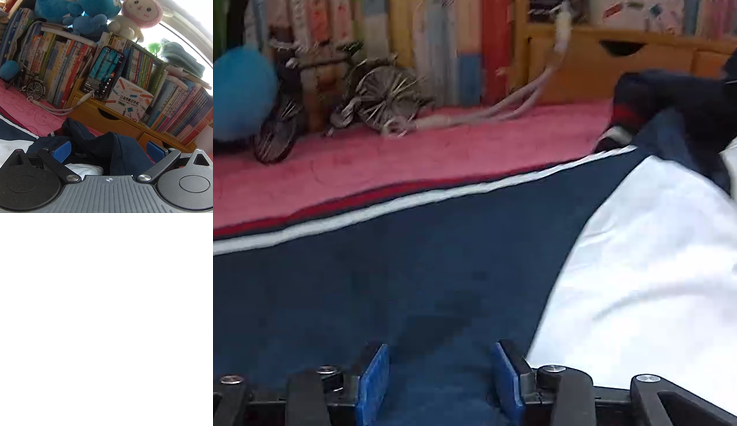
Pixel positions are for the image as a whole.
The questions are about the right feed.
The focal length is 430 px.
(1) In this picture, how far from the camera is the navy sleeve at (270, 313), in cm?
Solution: Approximately 17.1cm
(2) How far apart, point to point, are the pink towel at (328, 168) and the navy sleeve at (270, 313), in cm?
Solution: Approximately 17.2cm
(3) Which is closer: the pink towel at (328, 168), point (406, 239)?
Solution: Point (406, 239)
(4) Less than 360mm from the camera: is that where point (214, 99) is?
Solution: Yes
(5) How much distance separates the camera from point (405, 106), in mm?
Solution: Approximately 389mm
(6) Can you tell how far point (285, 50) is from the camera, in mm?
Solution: Approximately 334mm
